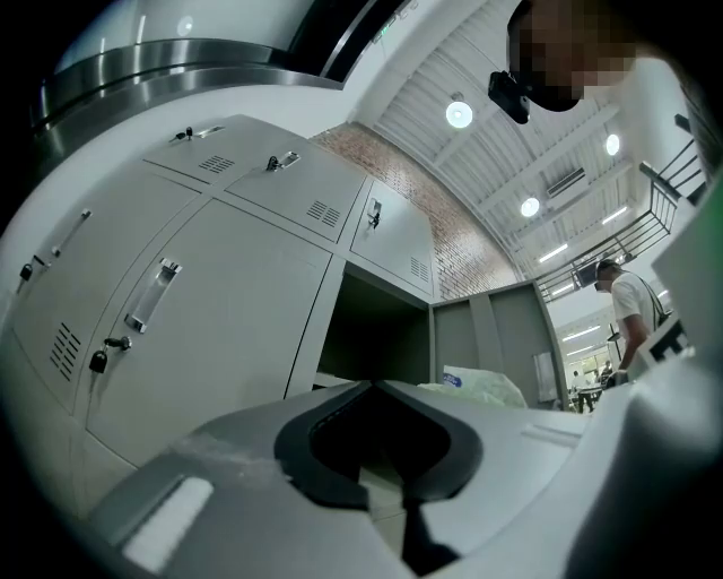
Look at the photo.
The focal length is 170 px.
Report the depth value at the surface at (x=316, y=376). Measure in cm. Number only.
24.5

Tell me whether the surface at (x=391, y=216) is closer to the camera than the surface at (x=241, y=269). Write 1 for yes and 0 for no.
0

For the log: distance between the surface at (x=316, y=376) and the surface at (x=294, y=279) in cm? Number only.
15.6

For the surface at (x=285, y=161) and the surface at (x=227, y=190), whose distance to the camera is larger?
surface at (x=285, y=161)

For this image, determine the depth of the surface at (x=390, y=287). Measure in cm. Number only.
37.8

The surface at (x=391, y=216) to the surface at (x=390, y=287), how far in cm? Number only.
26.0

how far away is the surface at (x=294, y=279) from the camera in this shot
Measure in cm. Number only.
25.9

